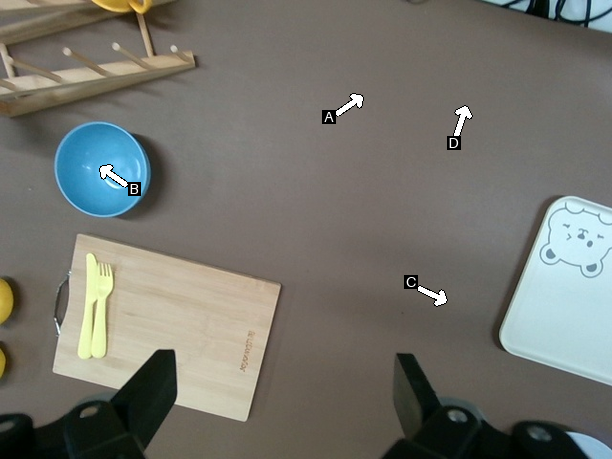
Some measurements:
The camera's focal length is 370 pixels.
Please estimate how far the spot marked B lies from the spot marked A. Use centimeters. ~40.5 centimetres
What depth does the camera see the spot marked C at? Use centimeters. ~58.9 centimetres
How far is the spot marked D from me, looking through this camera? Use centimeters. ~55.9 centimetres
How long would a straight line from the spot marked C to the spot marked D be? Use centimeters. ~29.9 centimetres
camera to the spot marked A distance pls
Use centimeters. ~55.8 centimetres
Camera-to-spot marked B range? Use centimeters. ~55.7 centimetres
